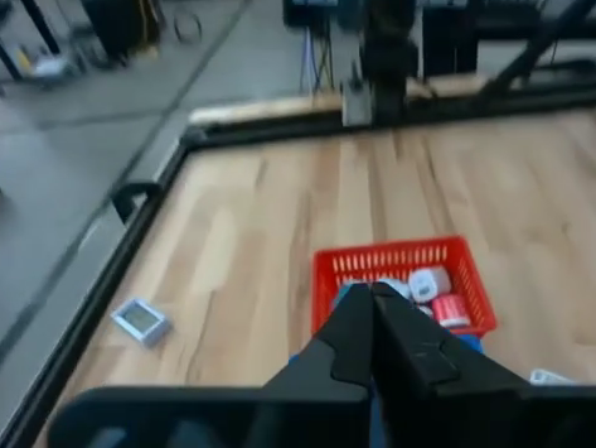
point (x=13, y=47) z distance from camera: 399.9 cm
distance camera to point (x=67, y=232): 211.5 cm
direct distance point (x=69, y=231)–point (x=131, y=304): 188.8 cm
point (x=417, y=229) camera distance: 49.4 cm
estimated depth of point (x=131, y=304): 47.2 cm
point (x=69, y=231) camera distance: 211.0 cm
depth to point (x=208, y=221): 58.6 cm
